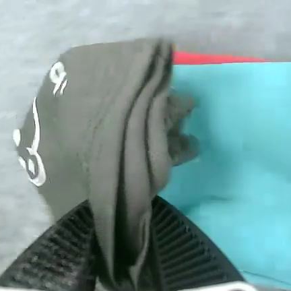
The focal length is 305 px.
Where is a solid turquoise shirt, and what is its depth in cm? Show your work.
Location: (267, 168)
Opposite edges: (261, 63), (261, 284)
Apparent size = 284 - 63 = 221 px
Real size ≈ 14.1 cm
Depth = focal length * real size / apparent size = 305 * 14.1 / 221 = 19.5 cm
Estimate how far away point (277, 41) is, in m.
0.253
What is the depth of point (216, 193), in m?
0.211
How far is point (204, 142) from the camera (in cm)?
21.6
